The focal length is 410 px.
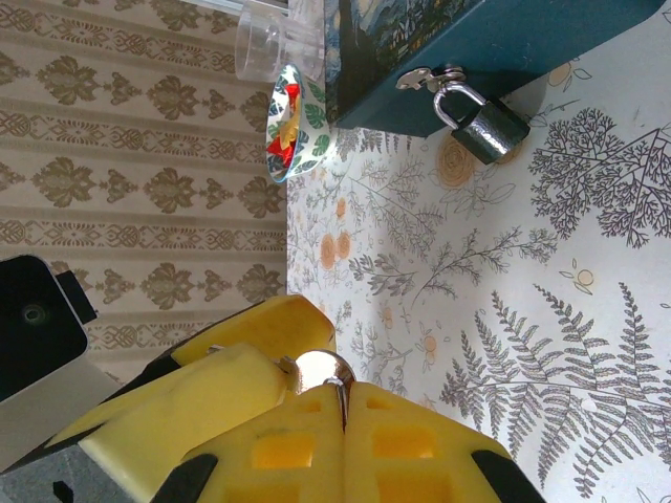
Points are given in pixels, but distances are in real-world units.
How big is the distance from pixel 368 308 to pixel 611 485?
8.73 inches

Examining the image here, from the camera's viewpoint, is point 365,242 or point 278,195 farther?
point 278,195

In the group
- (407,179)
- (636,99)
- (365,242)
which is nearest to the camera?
(636,99)

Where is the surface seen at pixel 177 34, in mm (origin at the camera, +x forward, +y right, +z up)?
(622, -247, 333)

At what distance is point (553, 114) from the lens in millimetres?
205

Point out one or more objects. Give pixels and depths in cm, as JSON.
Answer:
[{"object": "small patterned dish", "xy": [294, 124], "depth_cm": 42.1}, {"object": "blue starry-night tin", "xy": [504, 48], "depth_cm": 18.4}, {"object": "small dark padlock", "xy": [488, 128], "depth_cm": 21.4}, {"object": "key", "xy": [324, 369], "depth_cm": 9.4}]

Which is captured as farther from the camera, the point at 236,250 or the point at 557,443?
the point at 236,250

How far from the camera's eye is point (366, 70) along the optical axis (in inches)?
9.00

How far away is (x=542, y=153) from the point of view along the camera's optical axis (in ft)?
0.69

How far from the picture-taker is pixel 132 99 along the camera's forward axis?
59.0 centimetres

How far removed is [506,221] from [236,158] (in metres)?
0.51

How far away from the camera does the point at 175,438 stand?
83 mm

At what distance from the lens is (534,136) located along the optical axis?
0.21 meters

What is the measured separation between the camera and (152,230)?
591 mm

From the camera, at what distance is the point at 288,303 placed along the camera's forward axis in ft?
0.43

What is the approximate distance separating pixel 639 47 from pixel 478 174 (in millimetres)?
99

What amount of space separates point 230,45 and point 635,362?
685 mm

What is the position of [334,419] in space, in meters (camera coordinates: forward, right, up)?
(0.073, -0.001, -0.030)
